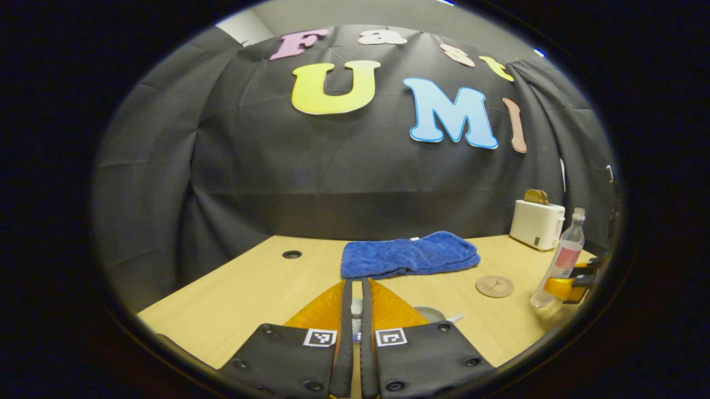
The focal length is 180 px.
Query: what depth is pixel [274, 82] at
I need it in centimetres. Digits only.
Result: 52.8
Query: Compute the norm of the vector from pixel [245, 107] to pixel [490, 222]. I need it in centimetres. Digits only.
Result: 113.9
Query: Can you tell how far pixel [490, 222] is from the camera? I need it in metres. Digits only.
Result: 0.565
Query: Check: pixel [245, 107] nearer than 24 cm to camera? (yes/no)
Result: No
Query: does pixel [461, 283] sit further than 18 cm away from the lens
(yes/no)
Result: Yes
